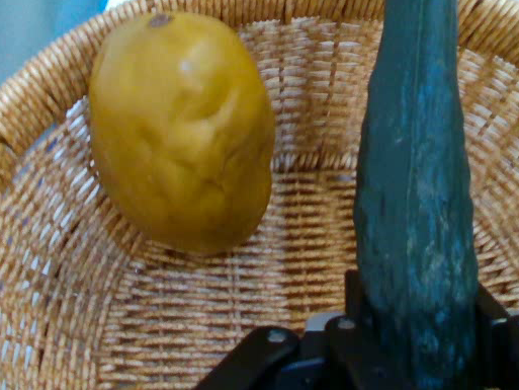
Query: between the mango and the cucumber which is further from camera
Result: mango
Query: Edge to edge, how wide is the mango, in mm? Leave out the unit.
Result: 62
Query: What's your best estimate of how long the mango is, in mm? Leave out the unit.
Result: 87
